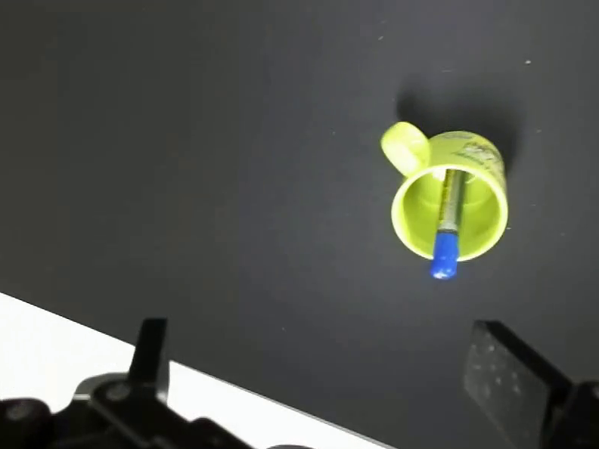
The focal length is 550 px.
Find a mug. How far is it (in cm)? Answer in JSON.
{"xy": [458, 150], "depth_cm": 46.3}
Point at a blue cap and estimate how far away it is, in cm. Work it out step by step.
Location: (445, 244)
Endpoints: (442, 279), (449, 232)
Size in the image = sqrt((449 - 442)^2 + (279 - 232)^2) = 48 px
Real size: about 4.1 cm
Depth = focal length * real size / size in the image = 550 * 4.1 / 48 = 47.0 cm
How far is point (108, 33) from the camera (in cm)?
59.3
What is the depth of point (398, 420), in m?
0.710
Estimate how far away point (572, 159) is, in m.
0.484
